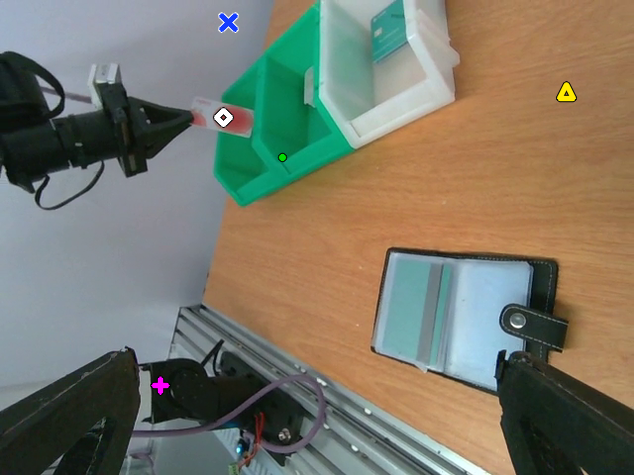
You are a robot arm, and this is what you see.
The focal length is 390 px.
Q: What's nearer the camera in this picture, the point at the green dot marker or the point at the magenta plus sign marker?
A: The point at the magenta plus sign marker
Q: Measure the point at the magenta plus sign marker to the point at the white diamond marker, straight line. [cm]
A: 33.7 centimeters
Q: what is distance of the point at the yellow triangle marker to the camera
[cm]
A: 29.3 centimeters
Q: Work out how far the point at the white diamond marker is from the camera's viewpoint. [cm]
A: 52.0 centimeters
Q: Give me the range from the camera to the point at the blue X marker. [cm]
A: 74.3 centimeters
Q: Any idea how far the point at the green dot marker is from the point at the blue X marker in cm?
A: 40.9 centimeters
